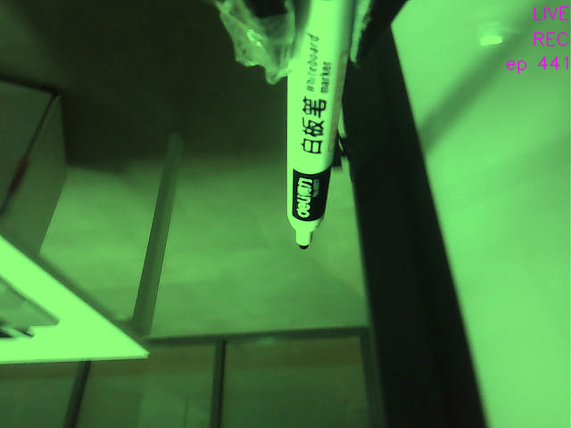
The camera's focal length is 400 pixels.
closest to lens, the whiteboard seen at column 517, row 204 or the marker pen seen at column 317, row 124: marker pen
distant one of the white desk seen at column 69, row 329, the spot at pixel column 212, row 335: spot at pixel column 212, row 335
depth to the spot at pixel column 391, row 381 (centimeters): 14
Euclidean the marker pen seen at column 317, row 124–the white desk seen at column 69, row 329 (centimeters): 92
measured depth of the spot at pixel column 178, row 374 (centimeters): 288
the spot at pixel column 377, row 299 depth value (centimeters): 16
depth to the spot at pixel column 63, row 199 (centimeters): 170
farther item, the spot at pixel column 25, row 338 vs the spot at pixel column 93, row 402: spot at pixel column 93, row 402
